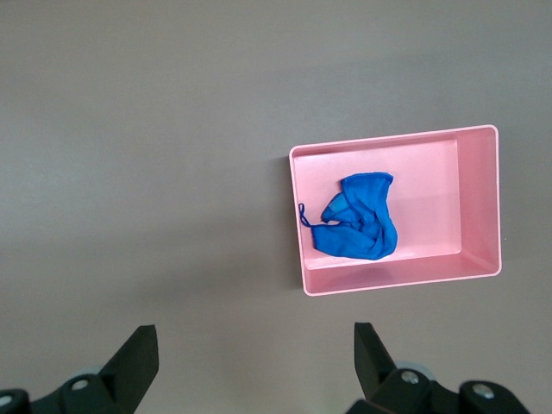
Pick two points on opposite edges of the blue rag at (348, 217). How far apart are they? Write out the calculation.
True size ≈ 14.5 cm
Opposite edges: (345, 177), (351, 257)
Size in pixels = sqrt((351 - 345)^2 + (257 - 177)^2) = 80 px
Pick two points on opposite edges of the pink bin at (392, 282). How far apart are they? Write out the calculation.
True size ≈ 33.8 cm
Opposite edges: (296, 222), (499, 199)
Size in pixels = sqrt((499 - 296)^2 + (222 - 199)^2) = 204 px
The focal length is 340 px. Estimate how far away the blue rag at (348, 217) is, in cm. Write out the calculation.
Depth = focal length * true size / size in pixels = 340 * 14.5 / 80 = 61.6 cm
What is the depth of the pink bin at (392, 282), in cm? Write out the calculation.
Depth = focal length * true size / size in pixels = 340 * 33.8 / 204 = 56.3 cm
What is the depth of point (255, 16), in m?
0.579
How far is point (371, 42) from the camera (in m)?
0.583
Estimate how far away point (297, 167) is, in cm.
61.4
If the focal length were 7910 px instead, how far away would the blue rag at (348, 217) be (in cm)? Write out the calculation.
Depth = focal length * true size / size in pixels = 7910 * 14.5 / 80 = 1433.7 cm
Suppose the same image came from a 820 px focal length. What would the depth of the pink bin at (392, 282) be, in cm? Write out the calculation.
Depth = focal length * true size / size in pixels = 820 * 33.8 / 204 = 135.9 cm
